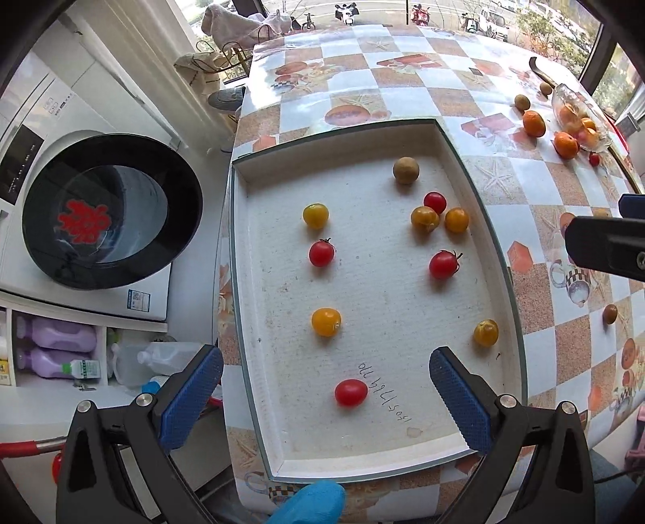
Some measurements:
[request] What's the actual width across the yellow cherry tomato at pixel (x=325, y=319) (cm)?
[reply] 2.2 cm
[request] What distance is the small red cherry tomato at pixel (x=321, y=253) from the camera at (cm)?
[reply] 19.5 cm
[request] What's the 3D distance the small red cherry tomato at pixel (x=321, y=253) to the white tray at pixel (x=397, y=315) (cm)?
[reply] 7.7 cm
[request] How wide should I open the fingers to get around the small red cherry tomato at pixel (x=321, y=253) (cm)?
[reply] 2.1 cm
